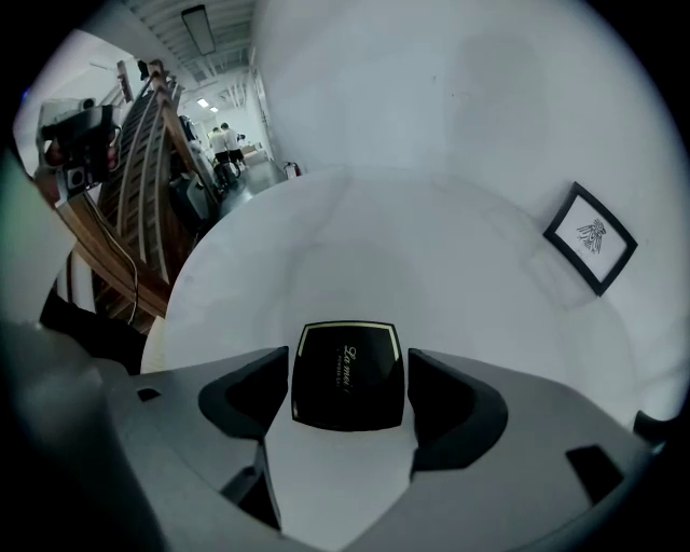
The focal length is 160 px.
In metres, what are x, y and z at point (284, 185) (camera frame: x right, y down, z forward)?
(-0.128, -0.182, 0.305)

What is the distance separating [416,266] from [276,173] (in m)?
3.366

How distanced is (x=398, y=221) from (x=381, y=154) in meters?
0.457

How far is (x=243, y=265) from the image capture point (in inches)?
6.91

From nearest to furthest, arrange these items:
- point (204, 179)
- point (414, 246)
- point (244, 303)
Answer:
1. point (244, 303)
2. point (414, 246)
3. point (204, 179)

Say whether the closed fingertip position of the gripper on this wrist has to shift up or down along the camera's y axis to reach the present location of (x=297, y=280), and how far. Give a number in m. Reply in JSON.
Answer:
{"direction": "up", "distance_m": 0.046}

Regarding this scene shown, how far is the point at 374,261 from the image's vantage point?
16.3 centimetres

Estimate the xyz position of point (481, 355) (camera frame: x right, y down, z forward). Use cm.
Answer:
(10.6, 6.4, 9.7)

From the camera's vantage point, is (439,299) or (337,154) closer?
(439,299)

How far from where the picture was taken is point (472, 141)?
23.1 centimetres

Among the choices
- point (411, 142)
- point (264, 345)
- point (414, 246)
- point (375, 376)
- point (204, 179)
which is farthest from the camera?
point (204, 179)

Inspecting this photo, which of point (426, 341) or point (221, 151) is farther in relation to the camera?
point (221, 151)

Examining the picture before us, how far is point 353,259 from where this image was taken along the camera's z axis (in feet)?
0.547

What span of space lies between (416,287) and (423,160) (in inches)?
16.36

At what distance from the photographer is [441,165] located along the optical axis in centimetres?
32.6

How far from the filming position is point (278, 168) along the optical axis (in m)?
2.769

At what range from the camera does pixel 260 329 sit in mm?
127

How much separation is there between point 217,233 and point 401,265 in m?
0.285

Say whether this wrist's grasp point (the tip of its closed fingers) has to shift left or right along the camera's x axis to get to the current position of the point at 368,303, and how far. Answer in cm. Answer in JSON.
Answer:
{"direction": "right", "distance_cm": 2.6}

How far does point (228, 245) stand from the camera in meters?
0.203

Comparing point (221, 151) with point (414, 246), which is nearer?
point (414, 246)

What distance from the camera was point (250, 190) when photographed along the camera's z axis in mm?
2262

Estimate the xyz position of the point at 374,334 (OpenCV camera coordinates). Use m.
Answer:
(0.019, 0.041, 0.103)

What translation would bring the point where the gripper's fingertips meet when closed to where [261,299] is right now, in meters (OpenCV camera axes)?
(-0.074, -0.028, 0.039)

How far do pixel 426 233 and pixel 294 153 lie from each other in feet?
5.892

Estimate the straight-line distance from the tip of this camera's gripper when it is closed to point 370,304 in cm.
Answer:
4.8

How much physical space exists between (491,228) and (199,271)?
1.346ft
